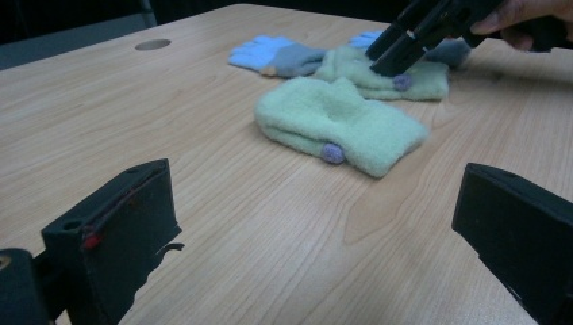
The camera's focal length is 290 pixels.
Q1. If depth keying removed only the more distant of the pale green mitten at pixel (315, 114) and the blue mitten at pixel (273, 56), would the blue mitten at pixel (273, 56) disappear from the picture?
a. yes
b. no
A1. a. yes

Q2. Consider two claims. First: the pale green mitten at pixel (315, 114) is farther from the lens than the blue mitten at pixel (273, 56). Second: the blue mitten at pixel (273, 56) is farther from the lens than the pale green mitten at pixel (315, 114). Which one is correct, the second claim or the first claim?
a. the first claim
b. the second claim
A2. b. the second claim

